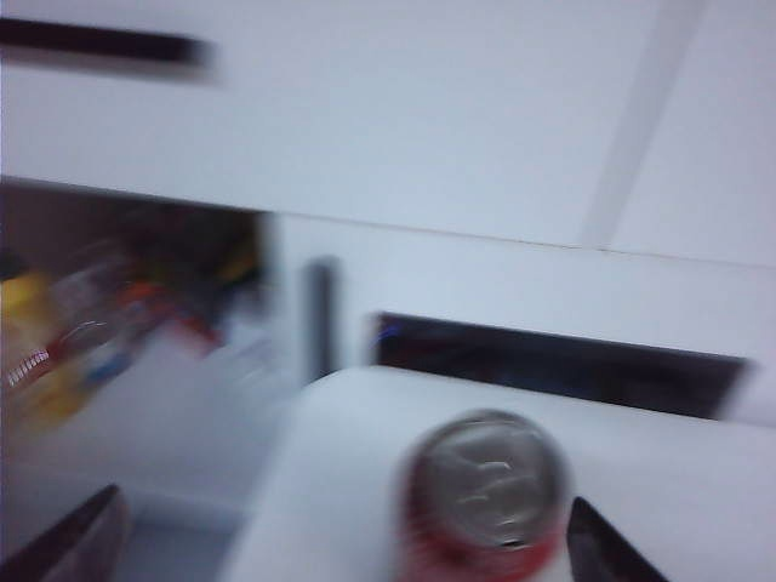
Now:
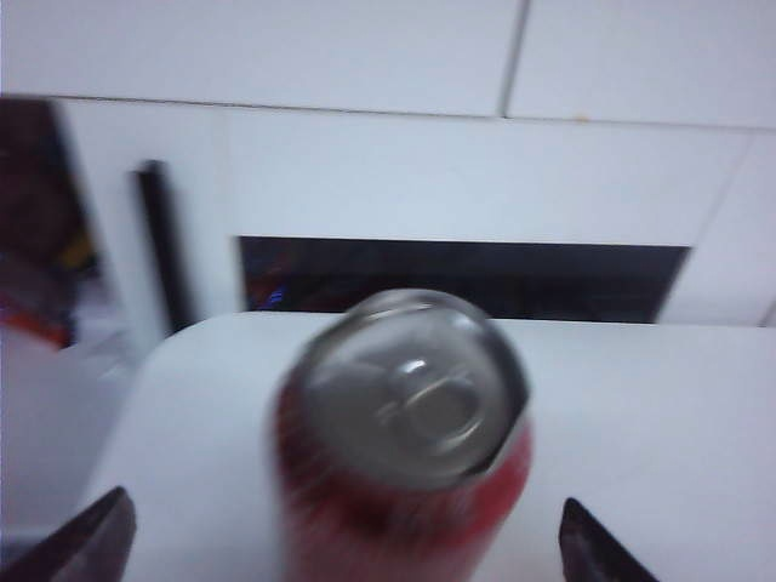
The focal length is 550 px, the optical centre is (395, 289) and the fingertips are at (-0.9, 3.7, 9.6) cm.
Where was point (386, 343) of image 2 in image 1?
[477, 445]
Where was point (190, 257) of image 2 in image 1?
[344, 322]
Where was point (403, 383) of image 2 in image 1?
[485, 475]
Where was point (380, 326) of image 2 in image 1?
[477, 433]
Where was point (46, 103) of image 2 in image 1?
[264, 213]
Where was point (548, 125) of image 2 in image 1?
[635, 257]
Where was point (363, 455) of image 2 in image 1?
[456, 518]
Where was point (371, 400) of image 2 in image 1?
[464, 483]
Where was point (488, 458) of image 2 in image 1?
[534, 532]
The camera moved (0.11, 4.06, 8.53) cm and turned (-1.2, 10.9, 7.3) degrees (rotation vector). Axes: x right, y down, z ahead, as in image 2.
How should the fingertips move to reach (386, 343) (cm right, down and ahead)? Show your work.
Match in image 1: (477, 445)
Lens distortion: small
Corrected for the turn = (477, 445) rotated by (1.2, -10.9, -7.3) degrees = (390, 426)
Parallax in y = 426 - 343 = 83 px
Pixels from centre = 426 - 289 = 137 px
Depth = (focal length · move down - pixels from centre · move ahead) / parallax = (550 · 4.06 - 137 · 8.53) / 83 = (2233 - 1168.61) / 83 = 1064.39 / 83 = 12.8 cm
Right of the camera = (x - centre x) · depth / focal length = (386 - 395) · 12.8 / 550 = -0.2 cm
Down from the camera = (y - centre y) · depth / focal length = (343 - 289) · 12.8 / 550 = 1.3 cm
Offset = (right, down, depth) - fingertips = (-0.2, 1.3, 12.8) - (-0.9, 3.7, 9.6) = (0.7, -2.4, 3.2) cm
Between the fingers? no
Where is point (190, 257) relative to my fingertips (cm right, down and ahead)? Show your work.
Match in image 1: (344, 322)
Lens distortion: small
Corrected for the turn = (344, 322) rotated by (1.2, -10.9, -7.3) degrees = (240, 325)
Parallax in y = 325 - 257 = 68 px
Pixels from centre = 325 - 289 = 36 px
Depth = (focal length · move down - pixels from centre · move ahead) / parallax = (550 · 4.06 - 36 · 8.53) / 68 = (2233 - 307.08) / 68 = 1925.92 / 68 = 28.3 cm
Right of the camera = (x - centre x) · depth / focal length = (190 - 395) · 28.3 / 550 = -10.5 cm
Down from the camera = (y - centre y) · depth / focal length = (257 - 289) · 28.3 / 550 = -1.6 cm
Offset = (right, down, depth) - fingertips = (-10.5, -1.6, 28.3) - (-0.9, 3.7, 9.6) = (-9.6, -5.3, 18.7) cm
Between the fingers? no
